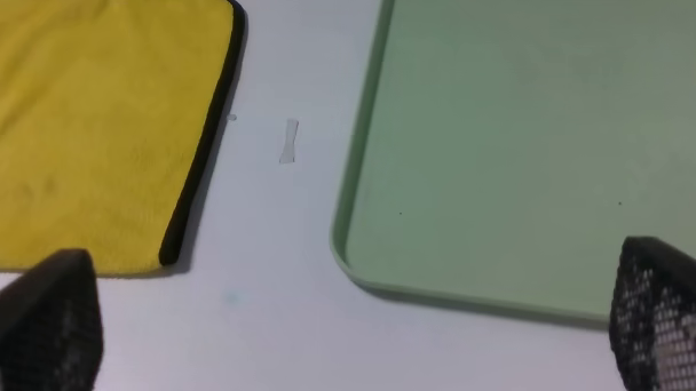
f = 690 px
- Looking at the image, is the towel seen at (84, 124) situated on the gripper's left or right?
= left
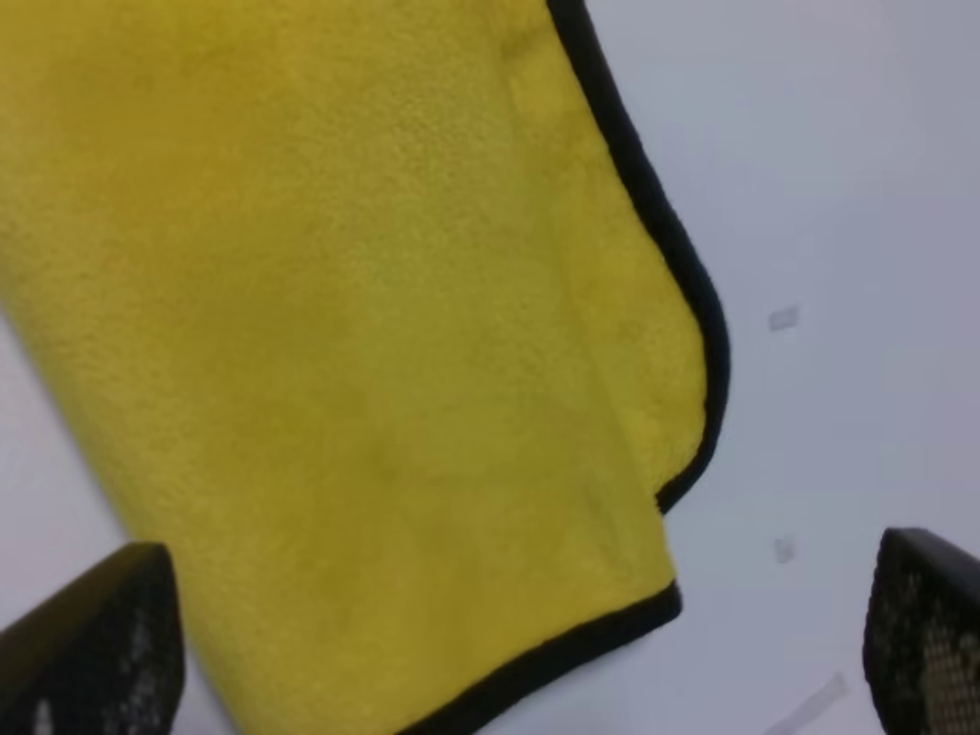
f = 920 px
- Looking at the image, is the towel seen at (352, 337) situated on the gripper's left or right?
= left
